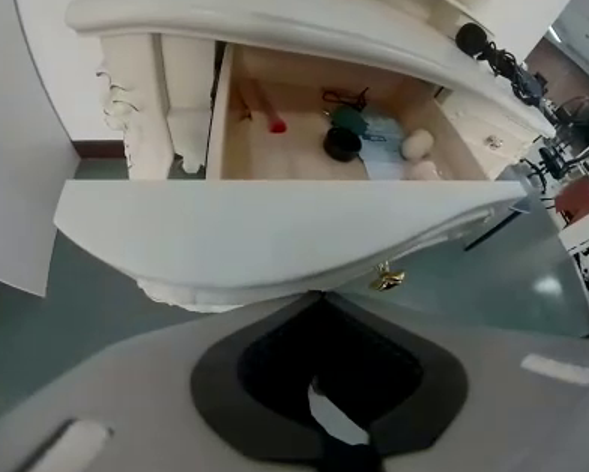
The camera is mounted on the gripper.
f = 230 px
Check if the point at <395, 75> is closer to camera than the point at <120, 295>. True or false?
true
Check if the point at <493, 272> is closer to camera than the point at <148, 53>. True or false?
false
Check if the point at <484, 236> is closer to camera than the point at <117, 127>. True or false?
false
